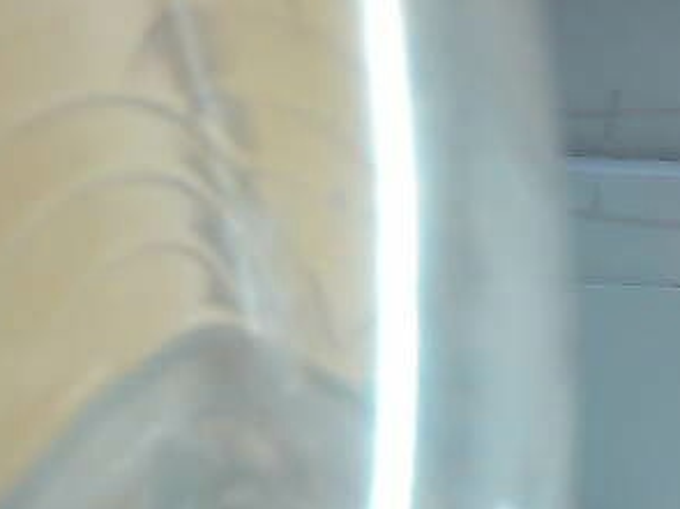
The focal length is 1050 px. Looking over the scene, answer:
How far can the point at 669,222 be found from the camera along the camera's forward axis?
1.749 m

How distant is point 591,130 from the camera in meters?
1.797

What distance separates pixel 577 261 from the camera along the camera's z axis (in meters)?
1.783

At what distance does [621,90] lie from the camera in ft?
5.871

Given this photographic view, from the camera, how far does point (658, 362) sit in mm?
1732

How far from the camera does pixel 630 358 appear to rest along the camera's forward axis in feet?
5.722

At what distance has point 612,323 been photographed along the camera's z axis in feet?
5.767
